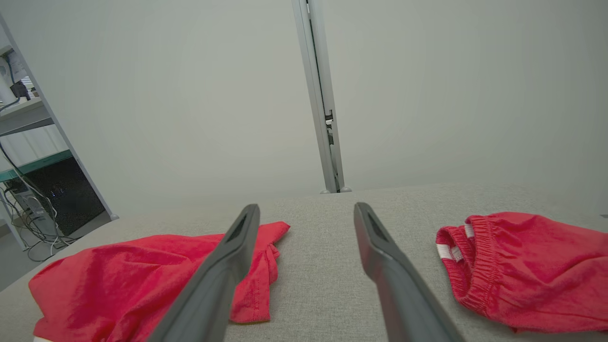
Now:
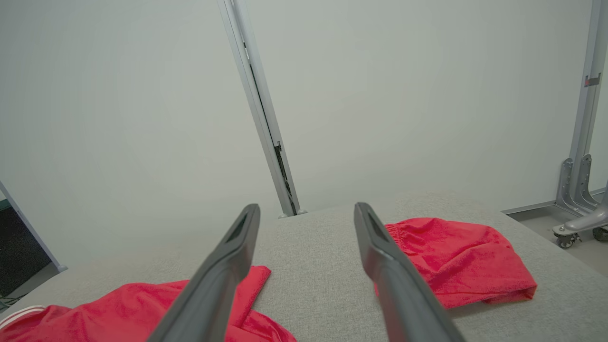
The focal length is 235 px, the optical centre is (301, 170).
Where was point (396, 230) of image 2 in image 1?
[488, 224]
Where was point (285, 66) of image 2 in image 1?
[348, 24]
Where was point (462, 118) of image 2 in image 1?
[555, 100]
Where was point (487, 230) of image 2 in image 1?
[606, 239]
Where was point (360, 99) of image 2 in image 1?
[431, 67]
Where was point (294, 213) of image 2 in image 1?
[337, 189]
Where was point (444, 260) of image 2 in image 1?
[552, 269]
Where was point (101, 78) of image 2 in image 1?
[156, 30]
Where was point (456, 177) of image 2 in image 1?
[533, 171]
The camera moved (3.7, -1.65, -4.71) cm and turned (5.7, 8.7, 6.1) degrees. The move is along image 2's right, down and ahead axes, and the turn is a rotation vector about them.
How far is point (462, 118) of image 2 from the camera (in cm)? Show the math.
In image 1: (555, 100)
Lens distortion: too large to triangulate
Depth ≈ 72.3 cm
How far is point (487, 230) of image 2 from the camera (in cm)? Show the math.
In image 1: (606, 239)
Lens distortion: too large to triangulate
Depth ≈ 30.1 cm
